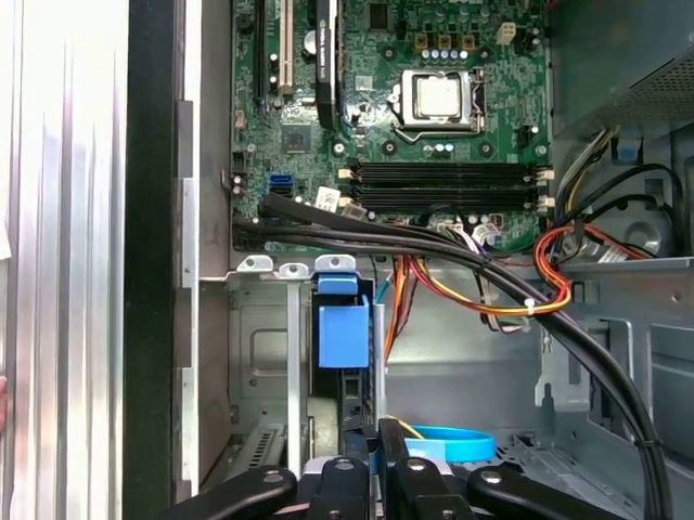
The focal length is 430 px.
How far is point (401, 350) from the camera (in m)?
0.338
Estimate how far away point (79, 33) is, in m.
0.343
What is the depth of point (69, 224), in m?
0.334
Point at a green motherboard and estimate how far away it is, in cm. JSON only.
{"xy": [388, 38], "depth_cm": 33.2}
